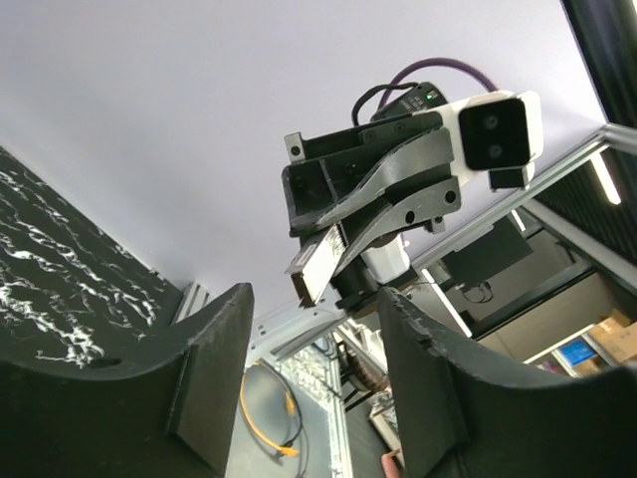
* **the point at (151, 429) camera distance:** 5.9 cm.
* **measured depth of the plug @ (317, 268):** 14.4 cm.
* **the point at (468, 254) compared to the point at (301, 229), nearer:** The point at (301, 229).
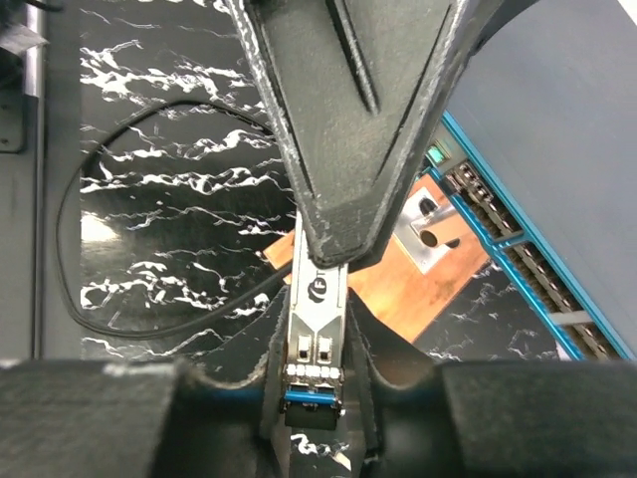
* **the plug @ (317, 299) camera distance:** 11.6 cm.
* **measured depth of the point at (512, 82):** 27.0 cm.
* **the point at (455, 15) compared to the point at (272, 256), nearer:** The point at (455, 15).
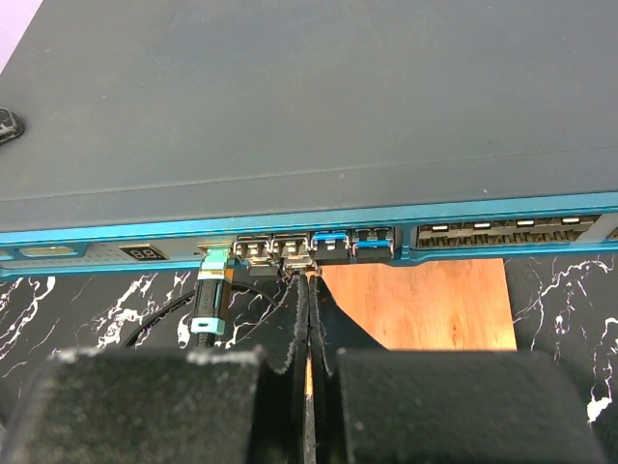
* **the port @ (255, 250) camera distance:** 13.9 cm.
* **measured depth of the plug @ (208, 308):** 14.5 cm.
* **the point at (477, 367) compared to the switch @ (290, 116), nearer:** The point at (477, 367).
